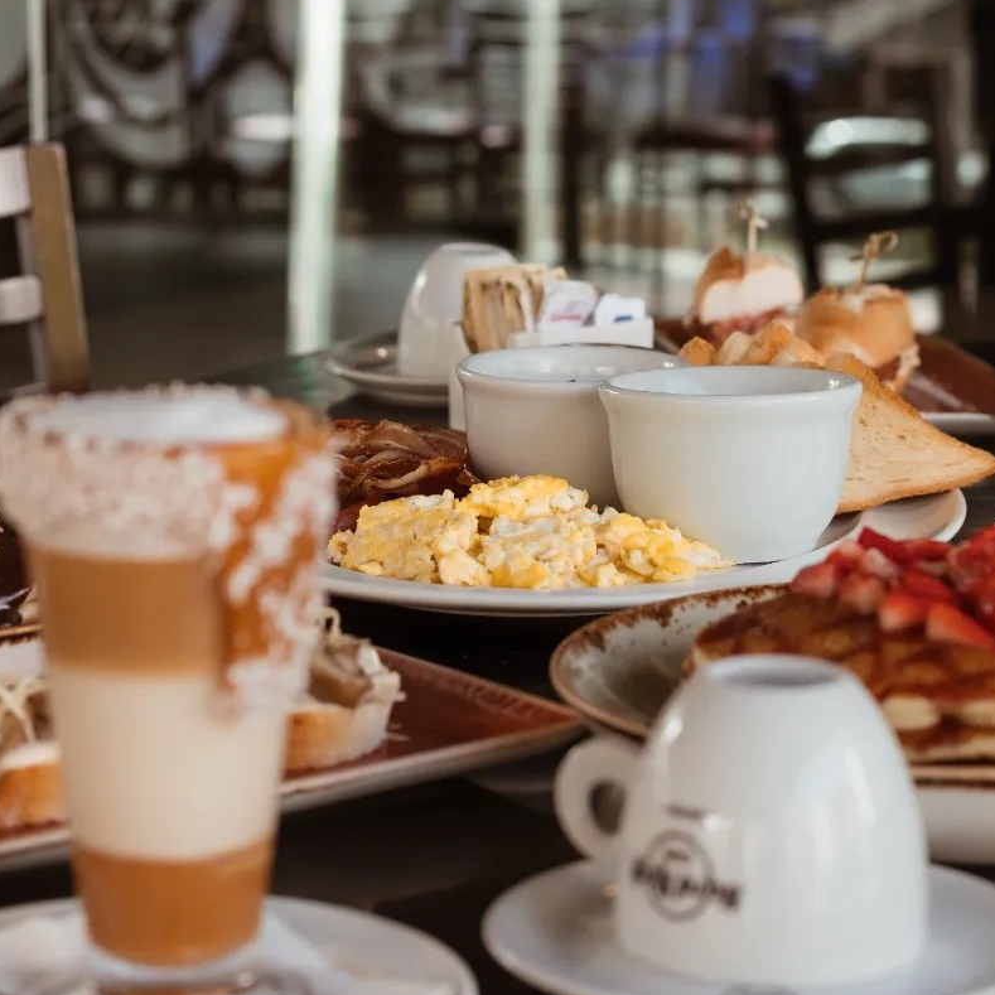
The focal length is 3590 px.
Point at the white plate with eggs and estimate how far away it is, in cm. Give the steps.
Location: (640, 594)
Opposite edges: (337, 594), (960, 527)
Apparent size = √((960 - 337)² + (594 - 527)²) = 627 px
True size ≈ 21.7 cm
Distance = focal length · true size / apparent size = 3590 · 21.7 / 627 = 124.2 cm
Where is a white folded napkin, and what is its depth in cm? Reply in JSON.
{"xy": [64, 951], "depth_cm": 87.6}
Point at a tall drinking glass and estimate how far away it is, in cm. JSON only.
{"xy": [172, 672], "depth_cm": 80.3}
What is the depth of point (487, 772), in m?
1.08
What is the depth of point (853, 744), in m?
0.86
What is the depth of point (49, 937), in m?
0.88
